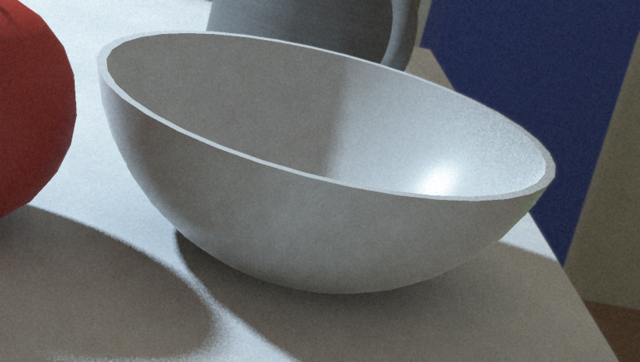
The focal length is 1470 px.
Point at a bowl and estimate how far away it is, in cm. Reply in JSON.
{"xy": [321, 137], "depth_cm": 50.9}
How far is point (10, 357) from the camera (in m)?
0.353
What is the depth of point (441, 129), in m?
0.500
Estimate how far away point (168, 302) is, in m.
0.404
